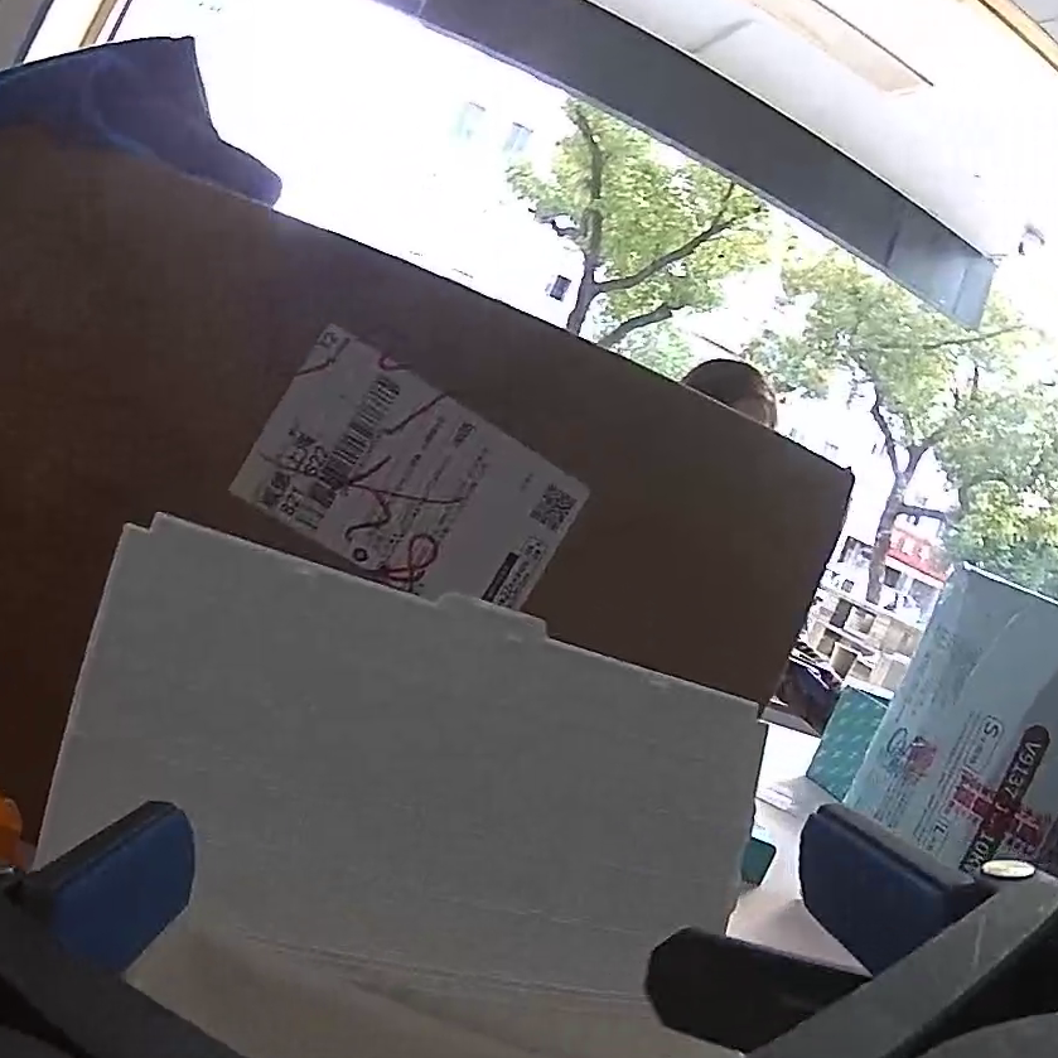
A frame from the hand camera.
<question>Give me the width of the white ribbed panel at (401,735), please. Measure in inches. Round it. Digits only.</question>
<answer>4</answer>
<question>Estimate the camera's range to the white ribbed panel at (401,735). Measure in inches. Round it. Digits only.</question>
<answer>10</answer>
